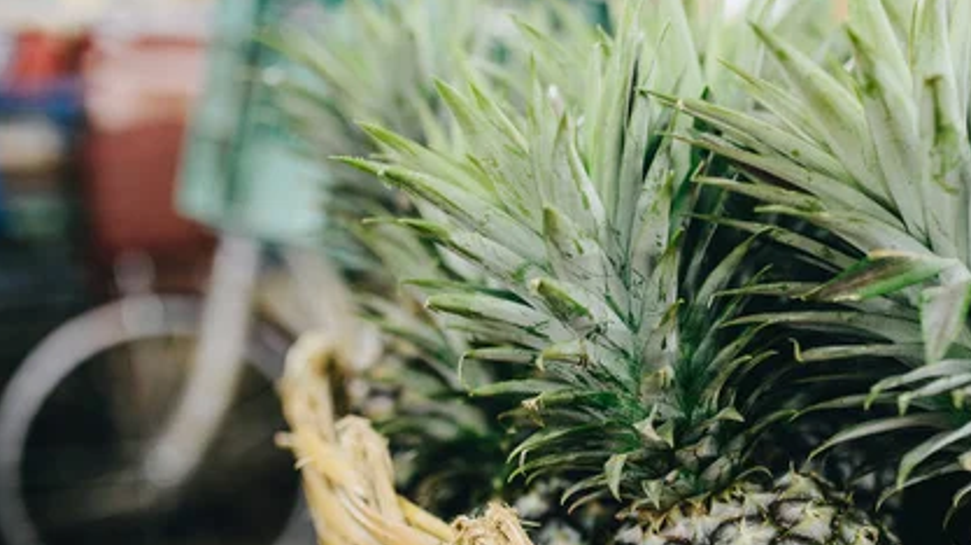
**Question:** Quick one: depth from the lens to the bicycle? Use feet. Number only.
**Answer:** 7.9

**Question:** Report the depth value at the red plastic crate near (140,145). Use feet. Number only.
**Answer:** 7.6

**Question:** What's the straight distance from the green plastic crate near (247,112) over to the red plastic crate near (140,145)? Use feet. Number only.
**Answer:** 1.9

